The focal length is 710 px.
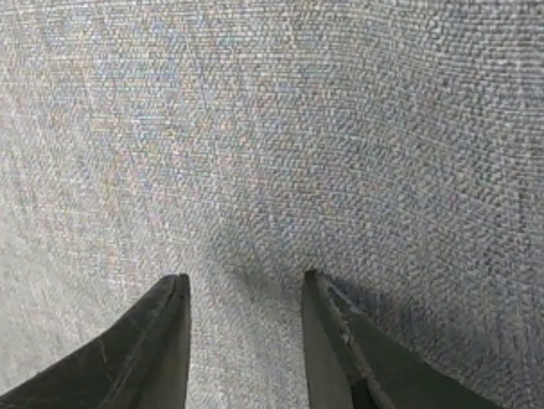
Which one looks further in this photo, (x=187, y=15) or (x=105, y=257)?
(x=105, y=257)

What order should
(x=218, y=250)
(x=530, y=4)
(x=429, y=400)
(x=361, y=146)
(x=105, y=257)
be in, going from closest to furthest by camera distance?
(x=429, y=400)
(x=530, y=4)
(x=361, y=146)
(x=218, y=250)
(x=105, y=257)

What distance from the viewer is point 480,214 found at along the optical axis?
122 mm

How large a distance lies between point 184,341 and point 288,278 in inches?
1.09

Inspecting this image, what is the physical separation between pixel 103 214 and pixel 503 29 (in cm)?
10.7

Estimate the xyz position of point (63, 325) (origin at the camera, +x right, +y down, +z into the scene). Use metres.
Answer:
(-0.061, 0.036, 0.206)

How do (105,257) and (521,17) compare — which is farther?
(105,257)

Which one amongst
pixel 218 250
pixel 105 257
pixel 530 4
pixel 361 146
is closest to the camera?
pixel 530 4

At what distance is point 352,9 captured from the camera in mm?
119

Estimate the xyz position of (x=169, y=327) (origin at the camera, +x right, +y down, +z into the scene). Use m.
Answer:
(-0.017, 0.020, 0.114)

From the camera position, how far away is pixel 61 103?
16.7 cm

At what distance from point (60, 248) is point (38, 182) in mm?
19

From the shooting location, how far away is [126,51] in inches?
5.86

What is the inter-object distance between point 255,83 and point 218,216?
33mm

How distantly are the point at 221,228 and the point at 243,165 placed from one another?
1.8cm

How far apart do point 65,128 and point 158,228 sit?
0.034m

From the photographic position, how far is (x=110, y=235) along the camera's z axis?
0.581 feet

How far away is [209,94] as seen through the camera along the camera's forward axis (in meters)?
0.142

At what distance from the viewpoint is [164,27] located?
0.462ft

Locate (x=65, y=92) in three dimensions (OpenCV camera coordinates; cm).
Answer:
(-4.9, -2.6, 16.4)

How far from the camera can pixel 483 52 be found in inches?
4.33

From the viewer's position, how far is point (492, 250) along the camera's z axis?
0.404 ft

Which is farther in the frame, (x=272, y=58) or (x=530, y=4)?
(x=272, y=58)
